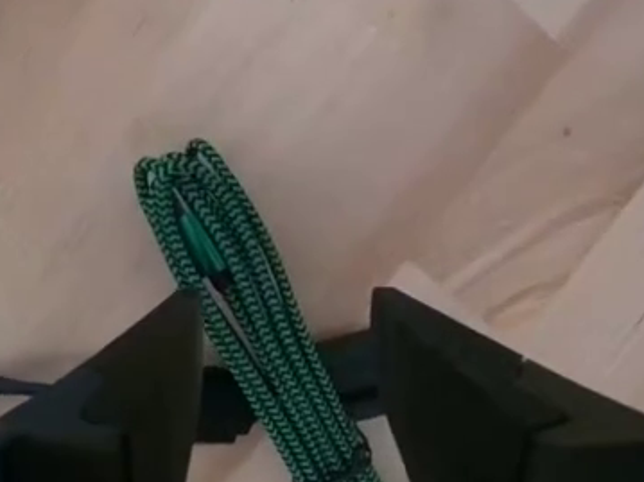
[request] does the surface at x=535, y=411 exceed 9 cm in distance from the camera
(yes/no)
[reply] No
[request] Compute the depth of the surface at x=22, y=144 in camera coordinates.
[reply] Around 14.8 cm
[request] Quick one: depth of the surface at x=433, y=90?
[reply] Around 17.4 cm
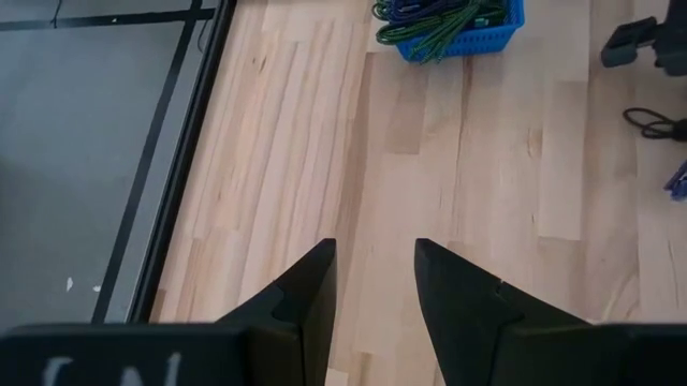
[request] does the surface at x=257, y=71 exceed 90 cm in distance from the camera
(yes/no)
[reply] No
[request] Compute the depth of the surface at x=78, y=90 in camera coordinates.
[reply] Around 191.9 cm
[request] Quick one: depth of the surface at x=497, y=164?
[reply] Around 40.5 cm
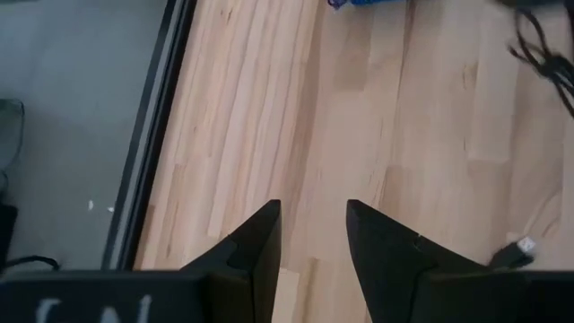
[request] does the surface at x=22, y=45 exceed 100 cm in distance from the camera
(yes/no)
[reply] Yes
[request] Compute the depth of the surface at x=387, y=25 in camera coordinates.
[reply] Around 41.4 cm
[request] Quick one: depth of the surface at x=307, y=292?
[reply] Around 38.6 cm
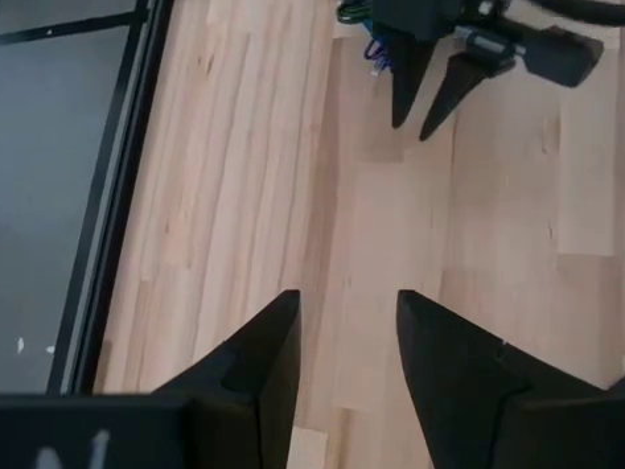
[request] does the surface at x=597, y=181 exceed 83 cm in distance from the camera
(yes/no)
[reply] No
[request] Compute the depth of the surface at x=476, y=19 in camera coordinates.
[reply] Around 26.4 cm
[request] Quick one: depth of the surface at x=112, y=111?
[reply] Around 180.1 cm
